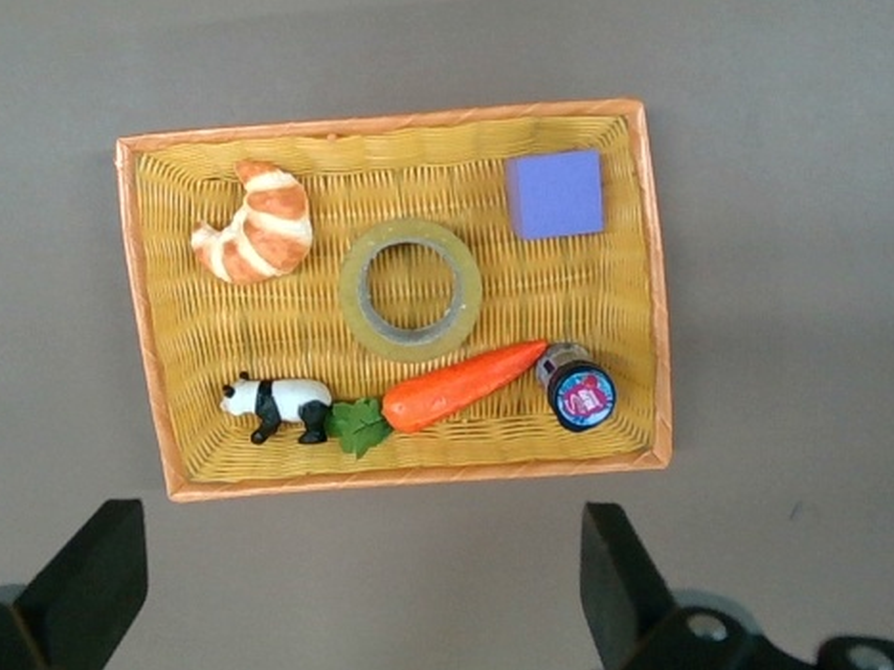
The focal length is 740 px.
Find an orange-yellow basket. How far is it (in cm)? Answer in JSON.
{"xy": [605, 305], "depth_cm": 60.4}
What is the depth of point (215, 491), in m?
0.575
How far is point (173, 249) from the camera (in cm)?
59.6
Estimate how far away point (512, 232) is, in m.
0.613
